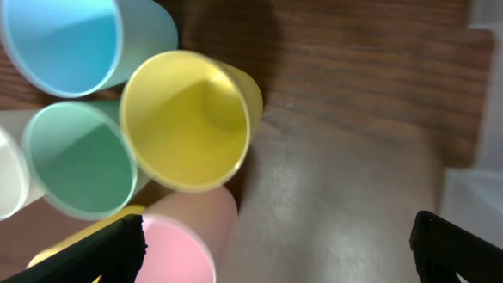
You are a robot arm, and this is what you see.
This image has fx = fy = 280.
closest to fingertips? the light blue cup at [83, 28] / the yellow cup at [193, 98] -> The yellow cup.
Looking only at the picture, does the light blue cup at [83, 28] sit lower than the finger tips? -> No.
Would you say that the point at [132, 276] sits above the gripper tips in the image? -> No.
